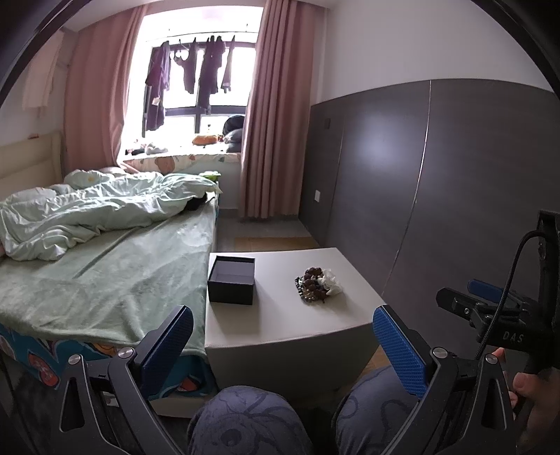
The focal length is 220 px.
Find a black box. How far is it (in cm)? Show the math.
Pixel: (232, 275)
Opposite edges: (208, 278), (254, 281)
Apparent size = sqrt((254 - 208)^2 + (281 - 278)^2) = 46 px
Real size ≈ 10.5 cm
Depth = focal length * real size / apparent size = 220 * 10.5 / 46 = 50.2 cm
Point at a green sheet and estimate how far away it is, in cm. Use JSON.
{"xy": [115, 286], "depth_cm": 43.4}
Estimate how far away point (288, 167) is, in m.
1.894
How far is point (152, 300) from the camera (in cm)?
43.3
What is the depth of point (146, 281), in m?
0.483
